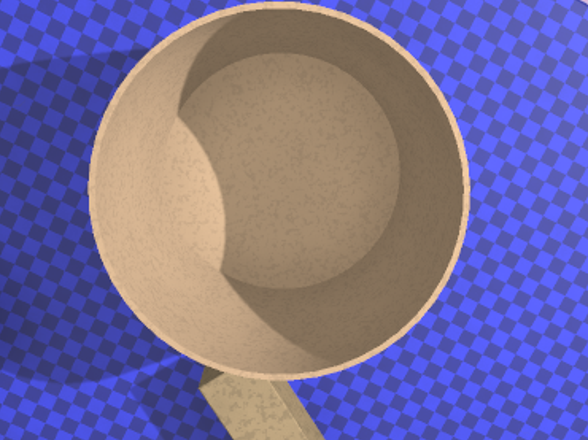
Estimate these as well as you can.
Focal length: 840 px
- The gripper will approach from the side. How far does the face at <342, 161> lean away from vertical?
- ~90 degrees
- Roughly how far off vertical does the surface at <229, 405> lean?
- ~90 degrees
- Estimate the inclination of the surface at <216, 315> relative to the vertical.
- ~7 degrees
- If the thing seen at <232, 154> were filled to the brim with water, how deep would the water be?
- ~13.0cm
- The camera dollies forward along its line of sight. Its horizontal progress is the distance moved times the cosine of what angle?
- ~81 degrees
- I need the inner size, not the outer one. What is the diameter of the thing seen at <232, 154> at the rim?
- ~18.2cm
